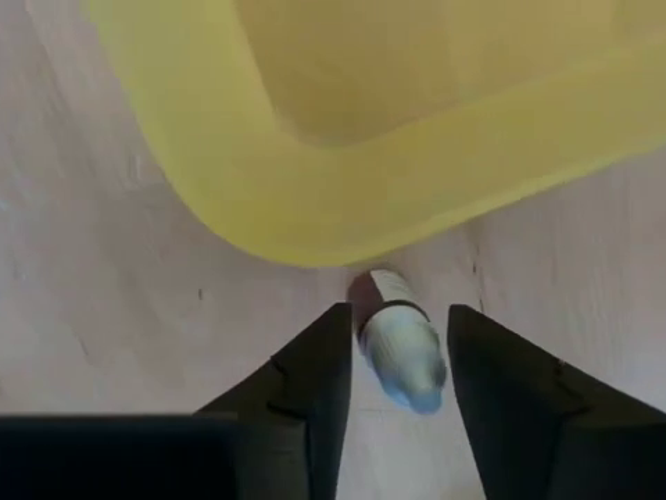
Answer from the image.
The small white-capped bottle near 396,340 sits 102mm from the camera.
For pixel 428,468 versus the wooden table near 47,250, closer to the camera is the wooden table near 47,250.
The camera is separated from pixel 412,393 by 97mm.
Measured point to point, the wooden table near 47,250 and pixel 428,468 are 134mm apart.
